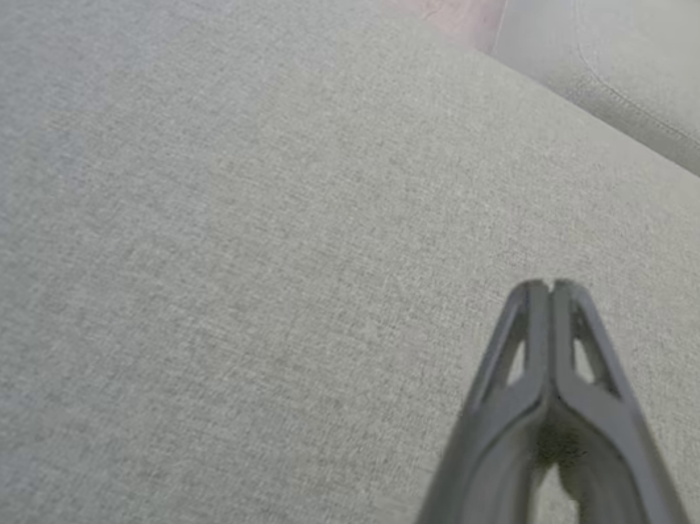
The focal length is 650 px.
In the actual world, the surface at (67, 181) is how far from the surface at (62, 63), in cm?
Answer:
6 centimeters
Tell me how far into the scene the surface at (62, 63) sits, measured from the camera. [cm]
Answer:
27 centimeters
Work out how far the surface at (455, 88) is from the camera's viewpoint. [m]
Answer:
0.37 meters
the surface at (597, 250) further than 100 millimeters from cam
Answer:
yes
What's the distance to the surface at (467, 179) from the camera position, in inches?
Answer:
12 inches
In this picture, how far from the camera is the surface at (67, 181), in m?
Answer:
0.23 meters
